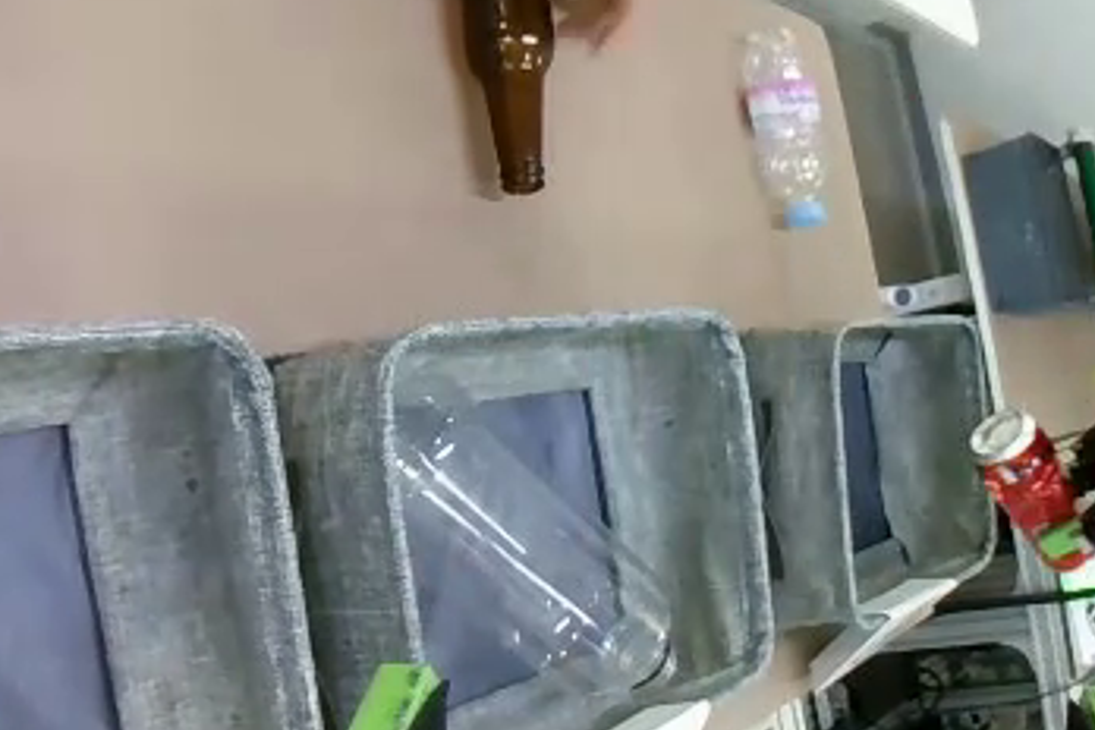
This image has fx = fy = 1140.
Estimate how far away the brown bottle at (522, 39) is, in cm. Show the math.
Real size ≈ 5.1 cm
Endpoints: (468, 43), (553, 37)
Apparent size = √((553 − 468)² + (43 − 37)²) = 85 px
Depth = focal length × real size ÷ apparent size = 1140 × 5.1 ÷ 85 = 68.4 cm
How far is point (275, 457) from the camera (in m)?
0.396
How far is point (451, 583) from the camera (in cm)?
58.9
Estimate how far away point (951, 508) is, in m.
1.015
